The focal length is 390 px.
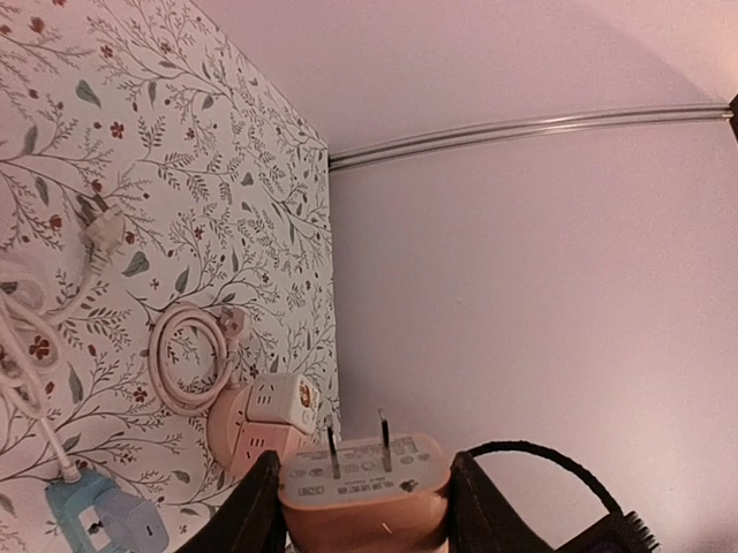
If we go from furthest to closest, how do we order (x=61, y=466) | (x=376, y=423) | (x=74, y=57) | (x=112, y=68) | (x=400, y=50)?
(x=376, y=423), (x=400, y=50), (x=112, y=68), (x=74, y=57), (x=61, y=466)

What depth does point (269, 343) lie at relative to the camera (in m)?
0.50

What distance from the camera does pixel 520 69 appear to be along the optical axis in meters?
0.57

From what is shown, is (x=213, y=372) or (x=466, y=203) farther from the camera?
(x=466, y=203)

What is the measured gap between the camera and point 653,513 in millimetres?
521

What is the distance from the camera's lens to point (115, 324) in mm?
280

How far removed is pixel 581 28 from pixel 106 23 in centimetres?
62.1

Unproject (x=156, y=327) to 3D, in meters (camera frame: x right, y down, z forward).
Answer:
(-0.189, 0.052, 0.319)

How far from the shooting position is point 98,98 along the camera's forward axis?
0.886 feet

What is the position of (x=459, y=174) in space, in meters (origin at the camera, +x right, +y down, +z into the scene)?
(0.192, -0.196, 0.771)

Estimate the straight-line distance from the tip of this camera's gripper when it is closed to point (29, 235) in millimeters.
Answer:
277

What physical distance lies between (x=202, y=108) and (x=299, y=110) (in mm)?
284

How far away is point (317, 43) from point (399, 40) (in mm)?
121

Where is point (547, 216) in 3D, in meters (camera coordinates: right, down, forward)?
(0.352, -0.106, 0.701)

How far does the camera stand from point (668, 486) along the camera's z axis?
0.52m

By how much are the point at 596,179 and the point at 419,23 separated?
0.47 metres

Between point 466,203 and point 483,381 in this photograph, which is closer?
point 483,381

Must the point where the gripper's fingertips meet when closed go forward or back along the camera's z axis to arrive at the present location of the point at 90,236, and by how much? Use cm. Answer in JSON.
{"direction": "forward", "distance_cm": 15.7}

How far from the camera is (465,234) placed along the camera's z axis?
74.6 cm

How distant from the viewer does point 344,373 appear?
77.0 centimetres

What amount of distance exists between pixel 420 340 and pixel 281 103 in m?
0.50

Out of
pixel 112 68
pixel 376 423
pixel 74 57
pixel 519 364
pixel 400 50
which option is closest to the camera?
pixel 74 57

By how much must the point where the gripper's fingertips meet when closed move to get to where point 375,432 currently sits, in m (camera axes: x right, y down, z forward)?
(0.019, 0.266, 0.637)

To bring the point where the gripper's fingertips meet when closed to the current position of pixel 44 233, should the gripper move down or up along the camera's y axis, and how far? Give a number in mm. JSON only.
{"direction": "up", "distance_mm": 80}

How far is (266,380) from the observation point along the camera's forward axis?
0.40 m

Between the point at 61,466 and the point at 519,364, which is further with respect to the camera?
the point at 519,364

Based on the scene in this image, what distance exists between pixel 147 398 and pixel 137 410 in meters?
0.02
